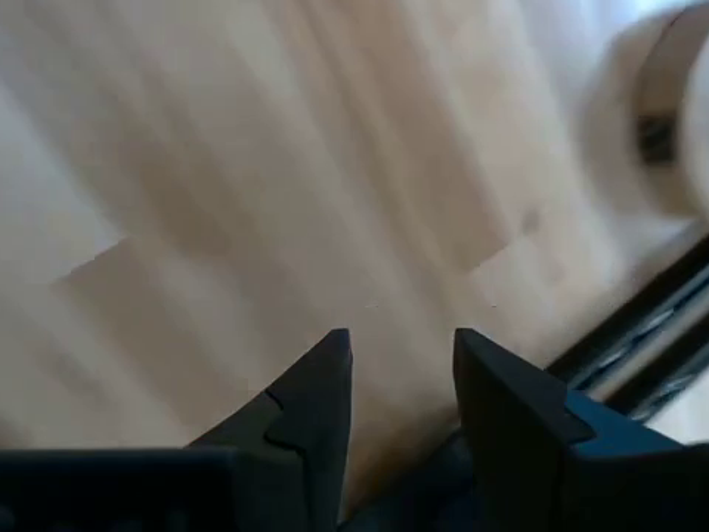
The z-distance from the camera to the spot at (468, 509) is 271 millimeters.
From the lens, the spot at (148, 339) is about 214 millimeters away.
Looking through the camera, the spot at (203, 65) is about 199 millimeters away.
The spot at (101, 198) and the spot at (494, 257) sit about 203 millimeters from each other.
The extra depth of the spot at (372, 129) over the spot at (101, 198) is 38 millimeters.
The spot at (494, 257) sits 277 millimeters from the camera.
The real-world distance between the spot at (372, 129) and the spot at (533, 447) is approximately 191 millimeters.
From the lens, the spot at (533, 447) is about 68 millimeters away.
